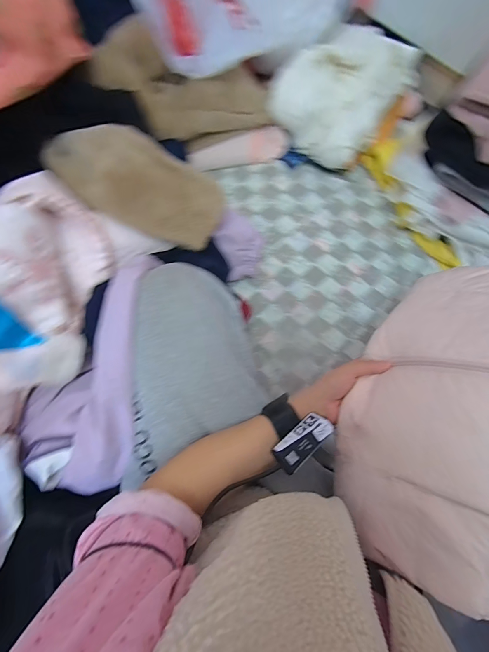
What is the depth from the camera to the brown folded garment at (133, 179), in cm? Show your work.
Opposite edges: (61, 134), (213, 234)
Physical size across the line of sight ≈ 29.0 cm
Apparent size = √((213 − 61)² + (234 − 134)²) = 182 px
Focal length ≈ 320 px
Distance from the camera = focal length × physical size / apparent size = 320 × 29.0 / 182 = 51.0 cm
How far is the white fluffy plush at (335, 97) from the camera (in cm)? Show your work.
Opposite edges: (381, 31), (293, 146)
Physical size across the line of sight ≈ 30.1 cm
Apparent size = √((381 − 293)² + (146 − 31)²) = 145 px
Distance from the camera = focal length × physical size / apparent size = 320 × 30.1 / 145 = 66.4 cm
